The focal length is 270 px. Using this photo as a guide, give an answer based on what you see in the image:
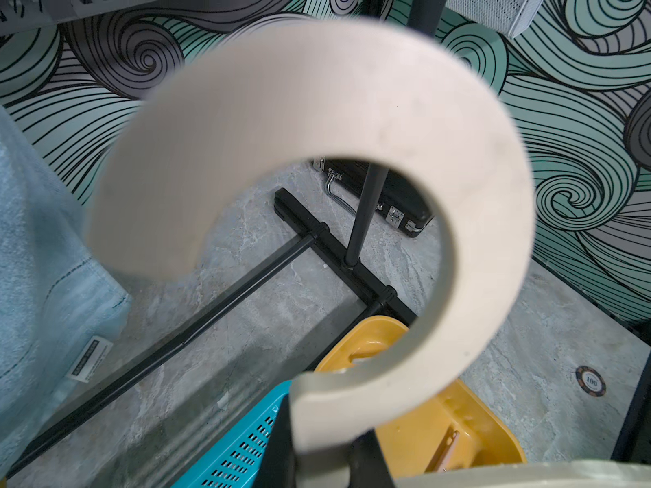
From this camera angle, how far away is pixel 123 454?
0.33m

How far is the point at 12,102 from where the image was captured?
0.32 metres

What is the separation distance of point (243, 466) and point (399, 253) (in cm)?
37.7

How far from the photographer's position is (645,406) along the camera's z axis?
402 mm

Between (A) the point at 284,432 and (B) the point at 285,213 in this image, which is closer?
(A) the point at 284,432

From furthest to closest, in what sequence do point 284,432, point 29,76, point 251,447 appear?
point 29,76 → point 251,447 → point 284,432

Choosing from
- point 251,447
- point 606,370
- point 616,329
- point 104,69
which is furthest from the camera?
point 616,329

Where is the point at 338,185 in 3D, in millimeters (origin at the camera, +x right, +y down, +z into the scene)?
(27, -114, 578)

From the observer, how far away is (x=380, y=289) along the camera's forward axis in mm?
427

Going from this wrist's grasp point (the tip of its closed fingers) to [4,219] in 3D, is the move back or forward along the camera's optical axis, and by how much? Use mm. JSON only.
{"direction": "forward", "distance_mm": 41}

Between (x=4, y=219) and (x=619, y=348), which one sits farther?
(x=619, y=348)

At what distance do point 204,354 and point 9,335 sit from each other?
0.26 meters

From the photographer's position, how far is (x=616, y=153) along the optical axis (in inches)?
16.78

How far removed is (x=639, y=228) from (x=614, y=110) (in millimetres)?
188

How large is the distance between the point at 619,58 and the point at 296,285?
54.3 cm

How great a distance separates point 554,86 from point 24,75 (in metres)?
0.72

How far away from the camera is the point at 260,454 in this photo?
0.32m

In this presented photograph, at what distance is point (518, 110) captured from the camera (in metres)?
0.49

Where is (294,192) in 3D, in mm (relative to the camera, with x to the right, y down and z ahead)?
(-63, -98, 565)

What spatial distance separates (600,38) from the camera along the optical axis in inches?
14.94

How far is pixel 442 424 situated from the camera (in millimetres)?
370

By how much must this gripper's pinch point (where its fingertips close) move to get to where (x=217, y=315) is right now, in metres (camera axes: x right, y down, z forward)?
(-0.159, 0.048, 0.309)

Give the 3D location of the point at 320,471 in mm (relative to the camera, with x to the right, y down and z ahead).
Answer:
(-1, 58, 73)

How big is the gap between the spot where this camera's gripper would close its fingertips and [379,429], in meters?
0.33

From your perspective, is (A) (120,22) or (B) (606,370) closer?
(A) (120,22)

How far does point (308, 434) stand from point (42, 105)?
1.588 ft

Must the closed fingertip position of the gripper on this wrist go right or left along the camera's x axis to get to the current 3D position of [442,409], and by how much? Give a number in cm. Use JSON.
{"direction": "right", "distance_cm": 16.4}
